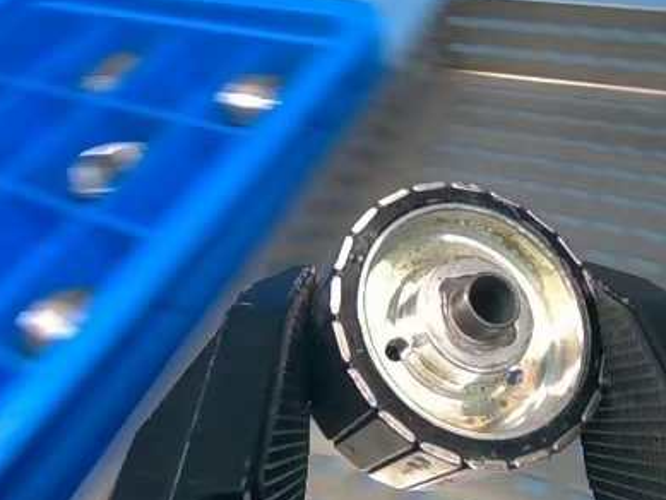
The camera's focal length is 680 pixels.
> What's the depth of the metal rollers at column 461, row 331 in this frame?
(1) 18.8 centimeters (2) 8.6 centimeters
(2) 8.6 centimeters
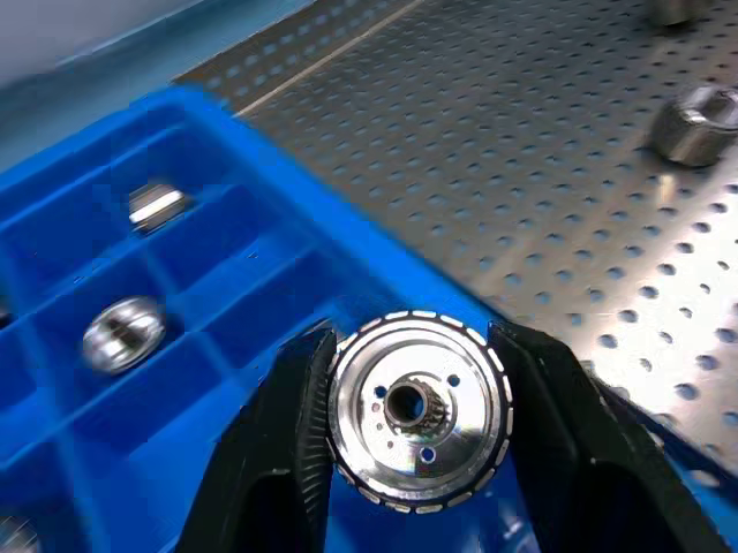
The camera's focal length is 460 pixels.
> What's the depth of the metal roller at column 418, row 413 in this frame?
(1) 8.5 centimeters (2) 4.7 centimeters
(1) 8.5 centimeters
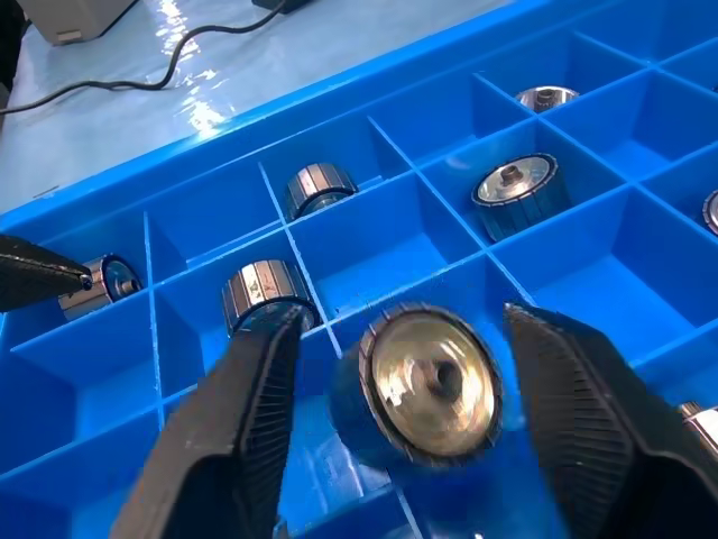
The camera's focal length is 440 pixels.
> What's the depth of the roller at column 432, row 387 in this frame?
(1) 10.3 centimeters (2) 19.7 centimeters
(1) 10.3 centimeters
